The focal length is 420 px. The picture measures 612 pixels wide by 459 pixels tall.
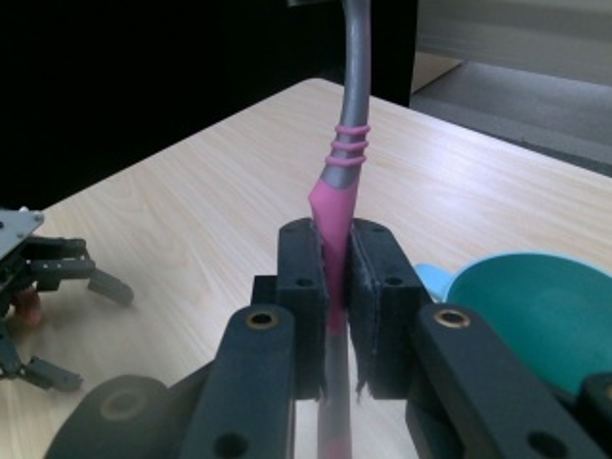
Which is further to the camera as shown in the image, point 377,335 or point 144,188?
point 144,188

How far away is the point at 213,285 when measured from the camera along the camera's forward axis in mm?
372

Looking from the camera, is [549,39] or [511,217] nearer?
[511,217]

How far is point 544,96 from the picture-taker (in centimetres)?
171.6

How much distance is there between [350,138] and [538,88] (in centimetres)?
201.3

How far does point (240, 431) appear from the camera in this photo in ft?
0.16

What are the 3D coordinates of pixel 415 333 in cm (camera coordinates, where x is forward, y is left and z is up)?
(7.4, -1.9, -1.8)

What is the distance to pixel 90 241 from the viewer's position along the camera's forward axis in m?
0.46

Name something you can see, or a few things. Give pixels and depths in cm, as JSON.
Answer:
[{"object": "pink handle", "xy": [333, 215], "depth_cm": 9.7}, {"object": "cup", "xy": [565, 318], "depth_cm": 22.0}]

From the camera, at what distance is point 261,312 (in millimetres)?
72

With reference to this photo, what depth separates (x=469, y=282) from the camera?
218 millimetres

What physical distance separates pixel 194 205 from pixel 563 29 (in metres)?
1.32

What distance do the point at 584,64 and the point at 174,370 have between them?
1.46 meters

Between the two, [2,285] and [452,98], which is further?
[452,98]

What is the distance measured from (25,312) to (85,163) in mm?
662

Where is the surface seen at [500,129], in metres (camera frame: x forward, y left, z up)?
(1.606, -0.741, 0.384)

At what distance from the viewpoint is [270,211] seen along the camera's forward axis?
17.35 inches

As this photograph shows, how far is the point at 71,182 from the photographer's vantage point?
92.6 centimetres
